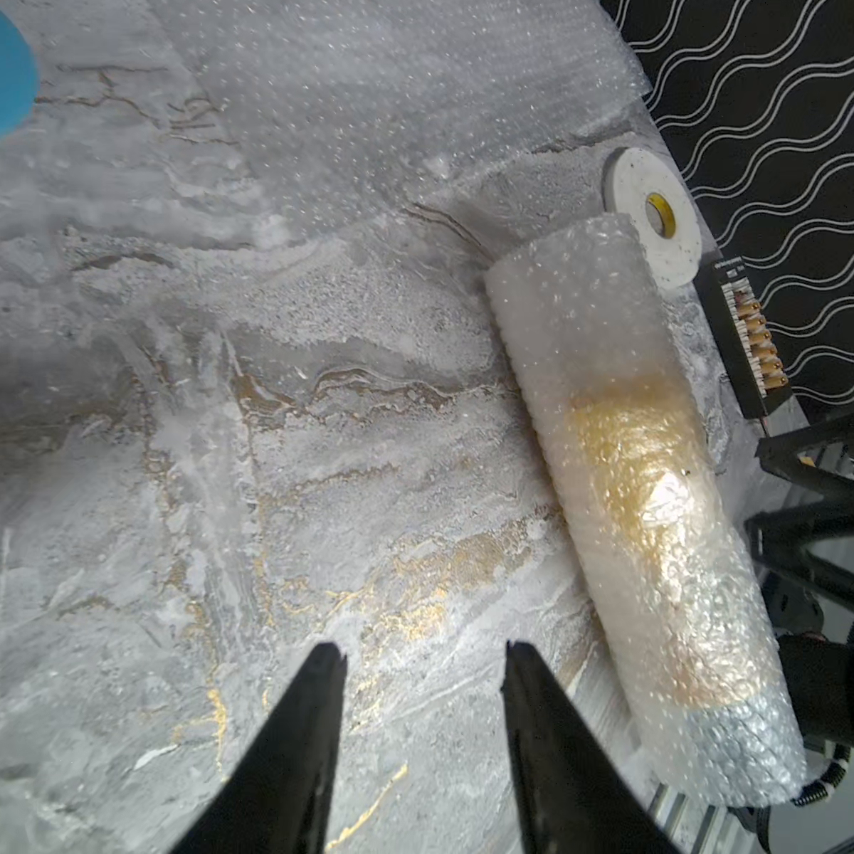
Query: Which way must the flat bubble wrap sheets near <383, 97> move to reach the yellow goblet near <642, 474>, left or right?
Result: Right.
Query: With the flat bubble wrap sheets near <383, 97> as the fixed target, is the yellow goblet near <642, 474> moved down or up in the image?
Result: Up.
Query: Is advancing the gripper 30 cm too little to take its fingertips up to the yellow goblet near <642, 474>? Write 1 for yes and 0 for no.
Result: 0
